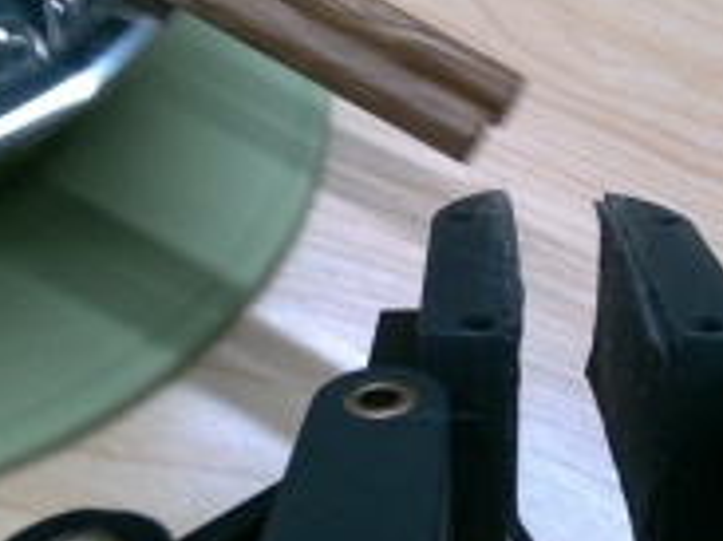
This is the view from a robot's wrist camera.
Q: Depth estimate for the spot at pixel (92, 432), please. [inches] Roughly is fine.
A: about 5 in
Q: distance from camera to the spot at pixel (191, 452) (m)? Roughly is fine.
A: about 0.14 m
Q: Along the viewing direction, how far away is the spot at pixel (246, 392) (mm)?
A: about 146 mm
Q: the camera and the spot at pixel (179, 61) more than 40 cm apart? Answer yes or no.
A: no
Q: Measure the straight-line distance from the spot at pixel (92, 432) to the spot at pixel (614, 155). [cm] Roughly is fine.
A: about 12 cm
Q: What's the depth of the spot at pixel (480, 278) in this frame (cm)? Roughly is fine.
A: about 9 cm
